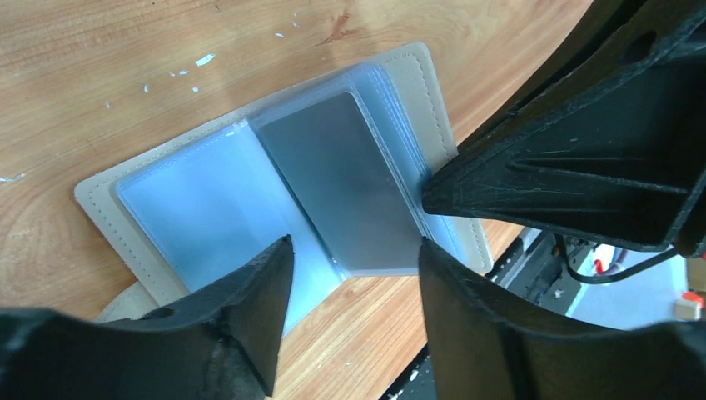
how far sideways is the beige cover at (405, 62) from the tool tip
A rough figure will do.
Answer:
17 millimetres right
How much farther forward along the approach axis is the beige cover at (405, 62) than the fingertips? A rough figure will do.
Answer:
Approx. 32 millimetres
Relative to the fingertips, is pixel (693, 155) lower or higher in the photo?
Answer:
Higher
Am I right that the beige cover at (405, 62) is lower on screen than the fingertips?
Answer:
No
